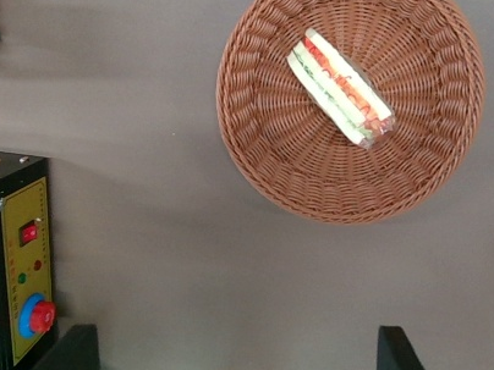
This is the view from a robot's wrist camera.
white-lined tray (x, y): not in frame
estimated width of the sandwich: 5.1 cm
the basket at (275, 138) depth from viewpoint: 58.7 cm
